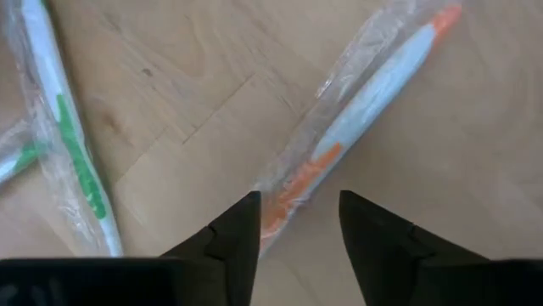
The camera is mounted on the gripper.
> Does nudging the green-accented toothbrush near x=71, y=144 toward the right edge of the picture mean closing in on the orange-accented toothbrush near x=357, y=110 sideways?
yes
> If this image were projected onto a see-through screen, is the orange-accented toothbrush near x=357, y=110 on the left or right for viewers on the projector's side?
right
